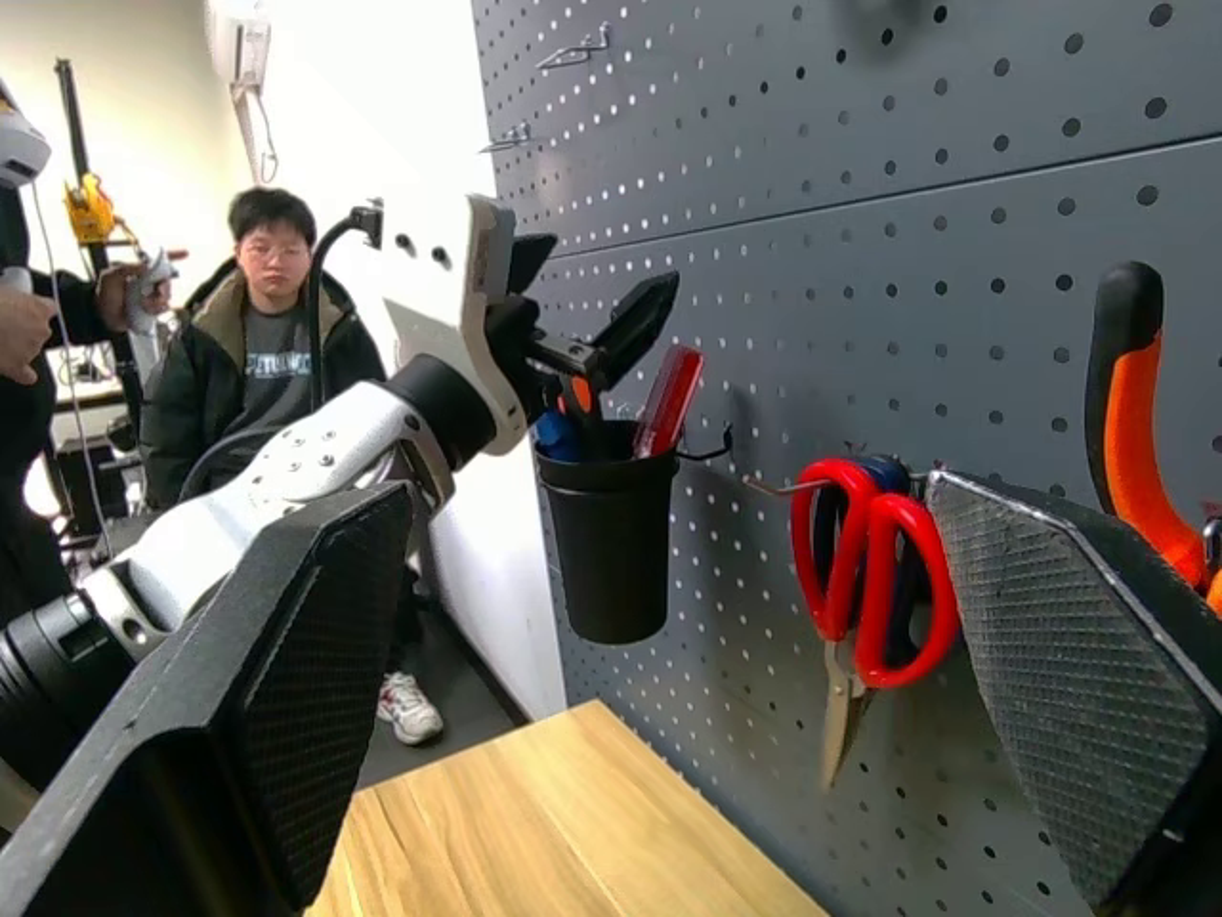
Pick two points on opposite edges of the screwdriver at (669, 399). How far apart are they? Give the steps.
True size ≈ 6.5 cm
Edge pixels: (648, 458), (689, 347)
Size in the image = √((689 − 648)² + (458 − 347)²) = 118 px
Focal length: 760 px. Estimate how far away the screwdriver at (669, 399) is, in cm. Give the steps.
Depth = focal length × true size ÷ size in the image = 760 × 6.5 ÷ 118 = 41.9 cm
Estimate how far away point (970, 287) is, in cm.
27.9
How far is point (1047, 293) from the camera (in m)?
0.254
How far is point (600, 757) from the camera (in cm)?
61.0
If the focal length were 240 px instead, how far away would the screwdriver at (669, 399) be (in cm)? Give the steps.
Depth = focal length × true size ÷ size in the image = 240 × 6.5 ÷ 118 = 13.2 cm
